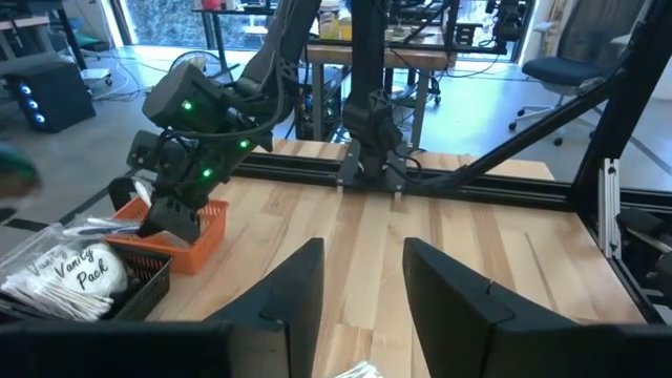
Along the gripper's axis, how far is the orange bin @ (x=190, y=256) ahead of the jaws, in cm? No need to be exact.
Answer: roughly 29 cm
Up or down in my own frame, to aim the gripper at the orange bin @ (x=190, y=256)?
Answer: down
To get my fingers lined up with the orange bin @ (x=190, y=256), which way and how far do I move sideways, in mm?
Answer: left: 203 mm
